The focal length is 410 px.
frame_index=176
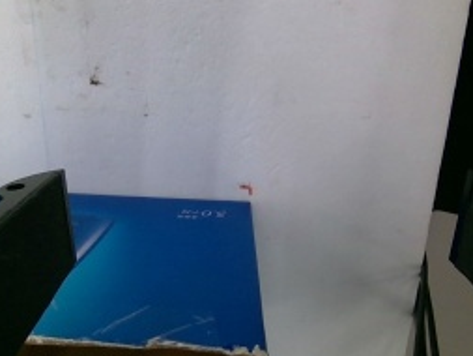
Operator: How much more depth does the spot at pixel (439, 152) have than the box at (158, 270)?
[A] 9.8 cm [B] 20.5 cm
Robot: A
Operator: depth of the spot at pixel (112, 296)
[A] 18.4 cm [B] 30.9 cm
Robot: A
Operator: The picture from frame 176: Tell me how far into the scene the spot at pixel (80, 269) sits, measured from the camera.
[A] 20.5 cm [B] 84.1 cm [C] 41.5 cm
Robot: A
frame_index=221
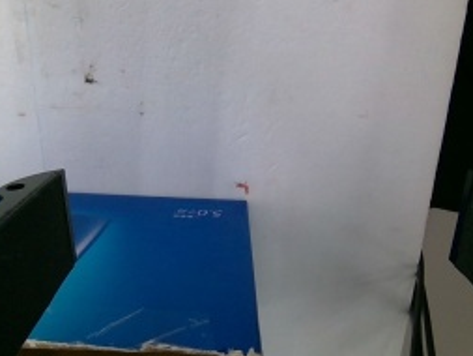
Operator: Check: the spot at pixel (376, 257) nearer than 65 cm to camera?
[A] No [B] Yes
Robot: B
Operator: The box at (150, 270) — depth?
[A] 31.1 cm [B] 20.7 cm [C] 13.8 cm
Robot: B
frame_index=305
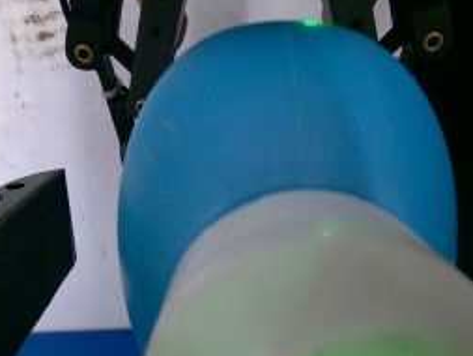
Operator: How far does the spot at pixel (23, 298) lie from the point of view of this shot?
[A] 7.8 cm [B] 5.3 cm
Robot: A
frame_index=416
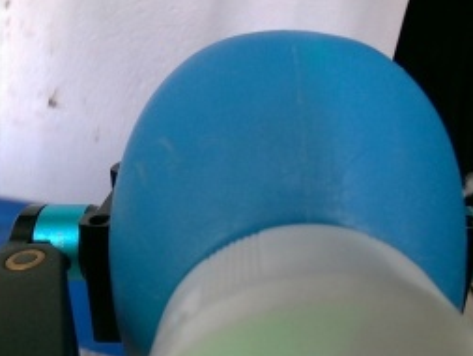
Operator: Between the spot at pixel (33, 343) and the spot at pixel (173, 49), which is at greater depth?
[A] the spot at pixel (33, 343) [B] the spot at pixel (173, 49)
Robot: B
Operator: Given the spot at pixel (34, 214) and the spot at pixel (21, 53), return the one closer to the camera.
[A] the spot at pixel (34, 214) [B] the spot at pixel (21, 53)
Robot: A
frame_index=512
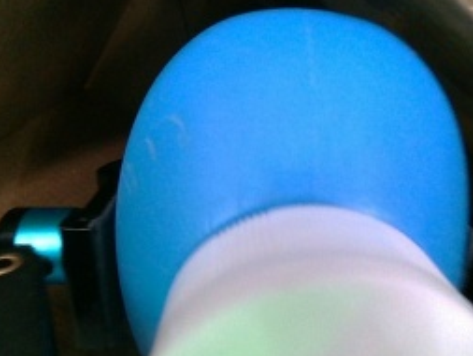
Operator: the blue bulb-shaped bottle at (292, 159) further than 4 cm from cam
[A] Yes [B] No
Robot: A
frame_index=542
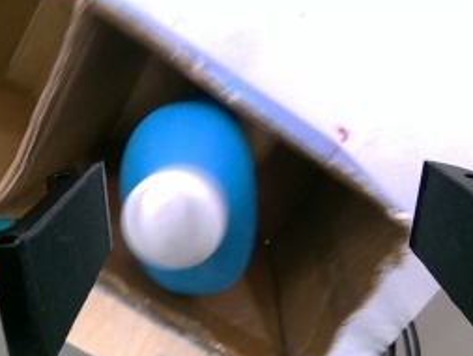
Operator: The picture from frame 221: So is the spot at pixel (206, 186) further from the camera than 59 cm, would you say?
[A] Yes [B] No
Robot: B
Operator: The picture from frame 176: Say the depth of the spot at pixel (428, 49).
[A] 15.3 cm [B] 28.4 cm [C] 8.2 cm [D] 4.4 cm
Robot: B
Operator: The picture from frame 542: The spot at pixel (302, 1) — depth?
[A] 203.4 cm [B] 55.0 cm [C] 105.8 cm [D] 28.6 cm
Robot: D
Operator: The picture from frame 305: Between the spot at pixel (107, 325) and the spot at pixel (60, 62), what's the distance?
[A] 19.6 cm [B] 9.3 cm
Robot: A
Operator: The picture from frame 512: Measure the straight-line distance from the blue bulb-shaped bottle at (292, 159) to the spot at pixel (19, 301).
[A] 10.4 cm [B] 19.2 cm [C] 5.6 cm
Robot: C
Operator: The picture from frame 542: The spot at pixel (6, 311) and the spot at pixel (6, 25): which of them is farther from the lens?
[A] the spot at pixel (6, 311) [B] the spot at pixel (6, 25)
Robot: B
